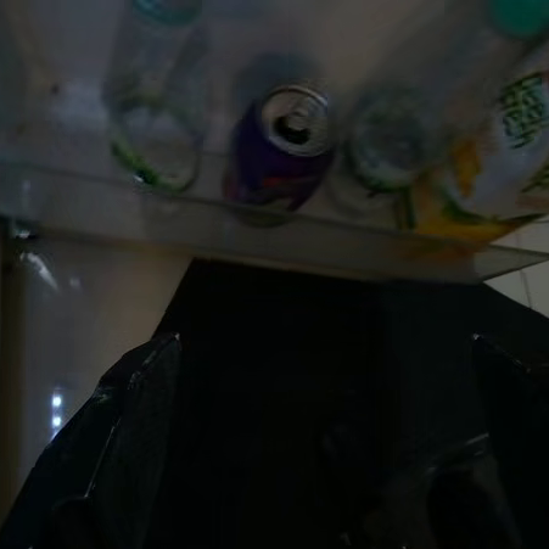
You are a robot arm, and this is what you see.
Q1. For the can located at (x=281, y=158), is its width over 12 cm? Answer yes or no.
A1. No

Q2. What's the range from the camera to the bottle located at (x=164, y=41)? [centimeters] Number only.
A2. 25.4

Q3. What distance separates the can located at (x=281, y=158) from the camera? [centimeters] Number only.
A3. 29.4

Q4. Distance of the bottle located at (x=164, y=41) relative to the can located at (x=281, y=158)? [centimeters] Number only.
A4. 8.9

